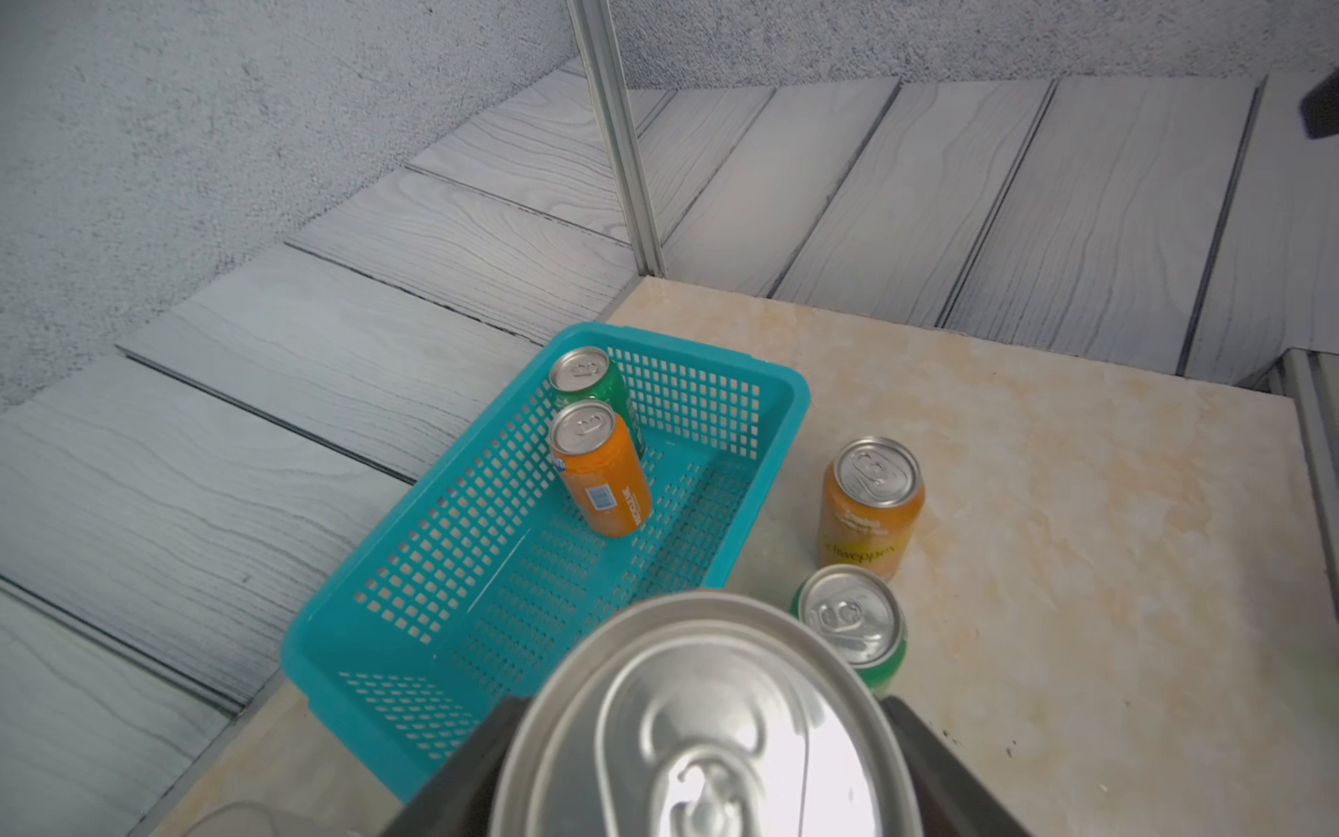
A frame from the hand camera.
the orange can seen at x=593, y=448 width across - 0.058 metres.
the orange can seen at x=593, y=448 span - 0.117 metres.
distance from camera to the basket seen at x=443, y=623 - 0.390 metres.
